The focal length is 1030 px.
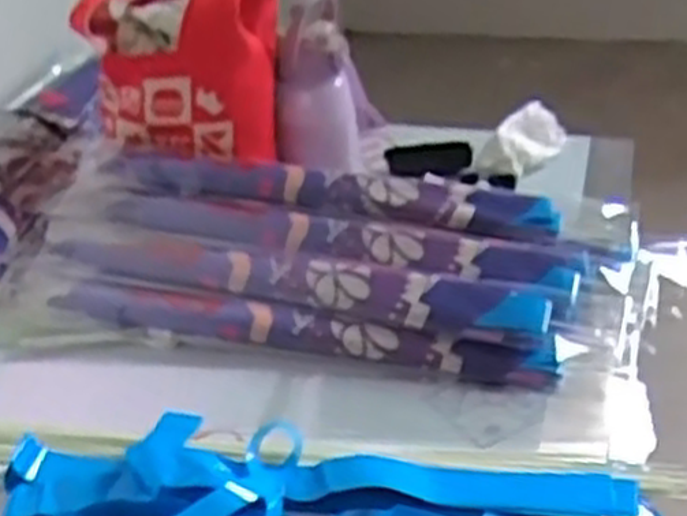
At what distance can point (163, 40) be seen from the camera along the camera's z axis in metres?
1.269

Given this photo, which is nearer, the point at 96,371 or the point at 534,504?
the point at 534,504

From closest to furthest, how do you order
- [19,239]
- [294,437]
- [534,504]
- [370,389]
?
[534,504]
[294,437]
[370,389]
[19,239]

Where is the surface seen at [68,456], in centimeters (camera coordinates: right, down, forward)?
(-24.3, 17.6, 90.9)

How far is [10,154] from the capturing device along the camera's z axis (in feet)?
4.217

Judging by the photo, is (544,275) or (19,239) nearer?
(544,275)

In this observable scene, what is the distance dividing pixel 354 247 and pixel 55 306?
32.0cm

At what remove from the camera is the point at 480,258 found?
1.059m

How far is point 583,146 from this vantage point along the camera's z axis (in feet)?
4.626

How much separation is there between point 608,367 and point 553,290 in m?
0.097

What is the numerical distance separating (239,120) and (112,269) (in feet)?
0.807

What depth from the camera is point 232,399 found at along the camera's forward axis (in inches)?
40.70

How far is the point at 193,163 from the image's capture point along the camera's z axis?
122.7cm

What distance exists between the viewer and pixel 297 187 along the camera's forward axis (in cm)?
117.8

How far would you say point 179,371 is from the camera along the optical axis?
103.0 cm

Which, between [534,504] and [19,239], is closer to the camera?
[534,504]

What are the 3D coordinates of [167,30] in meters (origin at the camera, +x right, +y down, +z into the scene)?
(-0.207, -0.264, 1.278)

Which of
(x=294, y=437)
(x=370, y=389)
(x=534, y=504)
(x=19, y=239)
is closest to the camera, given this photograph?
(x=534, y=504)

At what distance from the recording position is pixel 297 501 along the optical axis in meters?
0.827

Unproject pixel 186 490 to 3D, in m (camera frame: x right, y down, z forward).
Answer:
(-0.126, 0.187, 0.818)

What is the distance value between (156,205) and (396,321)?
0.333 metres

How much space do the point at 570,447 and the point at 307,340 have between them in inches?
11.01

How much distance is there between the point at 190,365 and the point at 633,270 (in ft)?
1.472
